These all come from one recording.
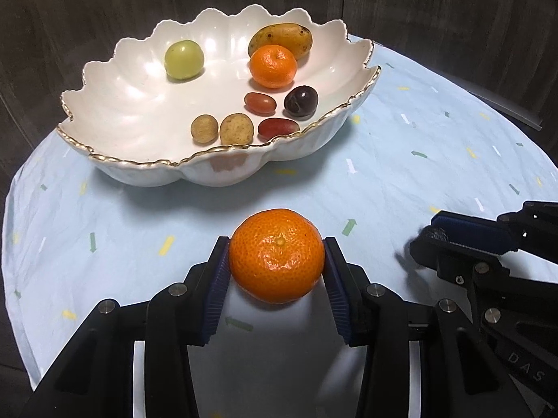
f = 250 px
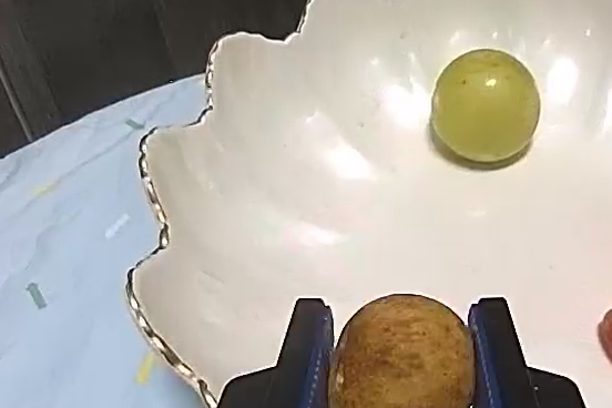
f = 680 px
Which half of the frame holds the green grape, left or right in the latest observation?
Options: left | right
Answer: right
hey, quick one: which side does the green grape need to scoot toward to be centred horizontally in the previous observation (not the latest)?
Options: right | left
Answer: right
